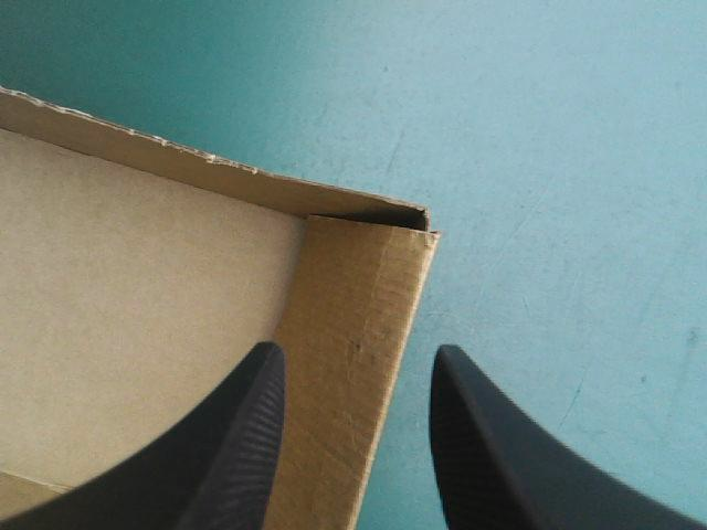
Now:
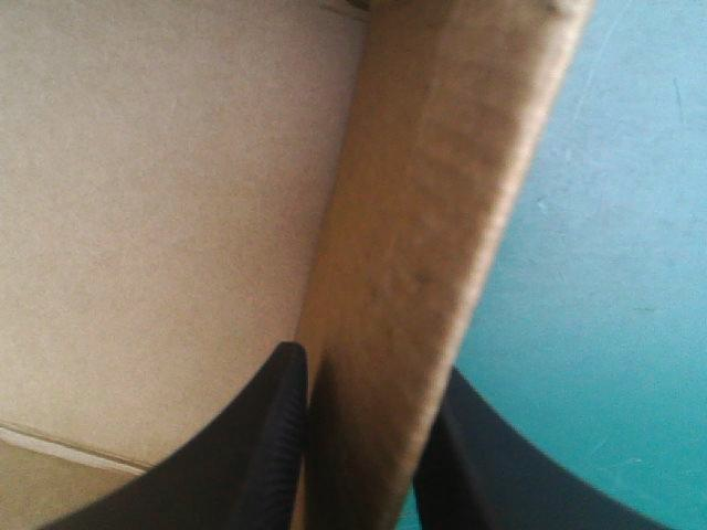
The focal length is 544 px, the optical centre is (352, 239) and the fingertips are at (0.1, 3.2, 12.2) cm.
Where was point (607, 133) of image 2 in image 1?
[491, 320]
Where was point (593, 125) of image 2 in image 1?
[484, 317]
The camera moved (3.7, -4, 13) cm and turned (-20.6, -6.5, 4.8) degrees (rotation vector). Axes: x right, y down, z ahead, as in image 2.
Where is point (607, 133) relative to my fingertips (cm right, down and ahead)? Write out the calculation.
In image 1: (491, 320)
Lens distortion: small
Without the rotation = (491, 320) rotated by (20.6, 6.5, -4.8) degrees = (561, 106)
Shift in x = 561 - 607 = -46 px
Pixels from centre = 561 - 352 = 209 px
Depth = (focal length × move right - pixels from centre × move ahead) / shift = (544 × 3.7 - 209 × 13) / (-46) = (2012.8 - 2717) / (-46) = -704.2 / (-46) = 15.3 cm
Right of the camera = (x - centre x) × depth / focal length = (607 - 352) × 15.3 / 544 = 7.2 cm
Down from the camera = (y - centre y) × depth / focal length = (133 - 239) × 15.3 / 544 = -3.0 cm
Offset = (right, down, depth) - fingertips = (7.2, -3.0, 15.3) - (0.1, 3.2, 12.2) = (7.1, -6.2, 3.1) cm
Between the fingers? no
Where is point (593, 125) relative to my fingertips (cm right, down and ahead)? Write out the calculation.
In image 1: (484, 317)
Lens distortion: small
Without the rotation = (484, 317) rotated by (20.6, 6.5, -4.8) degrees = (553, 103)
Shift in x = 553 - 593 = -40 px
Pixels from centre = 553 - 352 = 201 px
Depth = (focal length × move right - pixels from centre × move ahead) / shift = (544 × 3.7 - 201 × 13) / (-40) = (2012.8 - 2613) / (-40) = -600.2 / (-40) = 15.0 cm
Right of the camera = (x - centre x) × depth / focal length = (593 - 352) × 15.0 / 544 = 6.6 cm
Down from the camera = (y - centre y) × depth / focal length = (125 - 239) × 15.0 / 544 = -3.1 cm
Offset = (right, down, depth) - fingertips = (6.6, -3.1, 15.0) - (0.1, 3.2, 12.2) = (6.5, -6.3, 2.8) cm
Between the fingers? no
